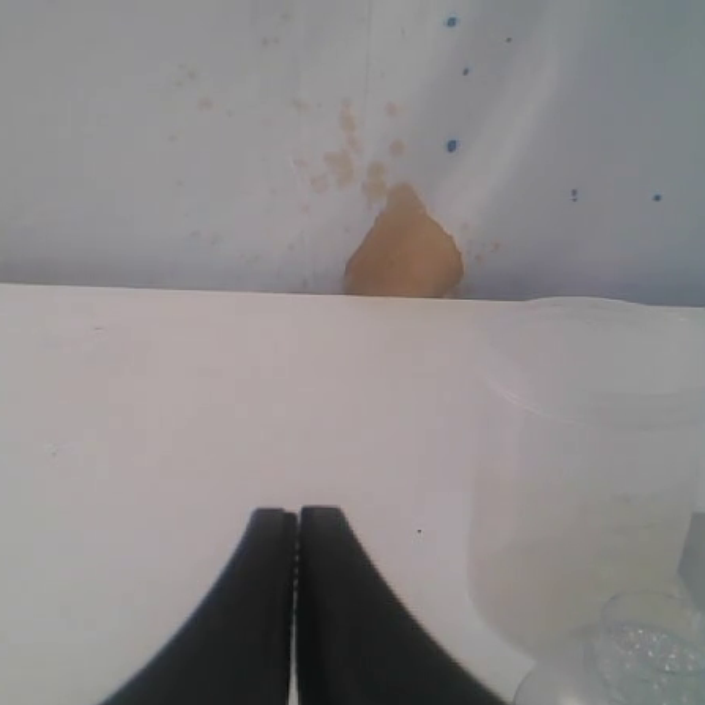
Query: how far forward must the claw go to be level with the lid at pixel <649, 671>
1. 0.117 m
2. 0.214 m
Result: 1
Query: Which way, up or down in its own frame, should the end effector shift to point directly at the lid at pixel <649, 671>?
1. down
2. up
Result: 1
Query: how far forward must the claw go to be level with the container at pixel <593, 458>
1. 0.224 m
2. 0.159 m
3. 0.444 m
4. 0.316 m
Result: 2
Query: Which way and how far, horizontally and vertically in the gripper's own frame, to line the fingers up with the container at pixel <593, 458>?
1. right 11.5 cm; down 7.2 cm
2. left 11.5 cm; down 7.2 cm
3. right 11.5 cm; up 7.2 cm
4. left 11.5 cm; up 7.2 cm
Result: 1
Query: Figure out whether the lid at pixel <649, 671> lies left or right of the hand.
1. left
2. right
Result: 2
